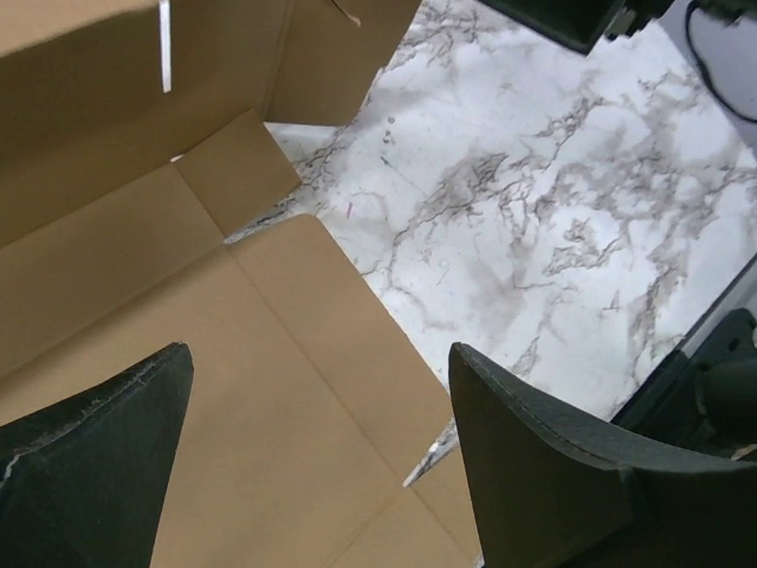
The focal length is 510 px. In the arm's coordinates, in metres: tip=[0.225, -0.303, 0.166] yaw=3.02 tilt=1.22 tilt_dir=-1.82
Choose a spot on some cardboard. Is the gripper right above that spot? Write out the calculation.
Cardboard: at (37, 260)
Where the gripper would land: (237, 407)
Error right in the picture ≈ -0.111 m
Error up in the picture ≈ 0.072 m
Picture right, in the arm's axes = (cos(yaw), sin(yaw)) = (cos(3.02), sin(3.02)) = (-0.993, 0.121)
Picture up, in the arm's axes = (-sin(yaw), cos(yaw)) = (-0.121, -0.993)
Move = error right * picture right + error up * picture up = -0.111 * (-0.993, 0.121) + 0.072 * (-0.121, -0.993) = (0.102, -0.085) m
New position = tip + move = (0.225, -0.303) + (0.102, -0.085) = (0.327, -0.388) m
Distance to move = sqrt(0.102^2 + (-0.085)^2) = 0.133 m
Lined up (within 0.02 m)? 0.133 >= 0.02, so no
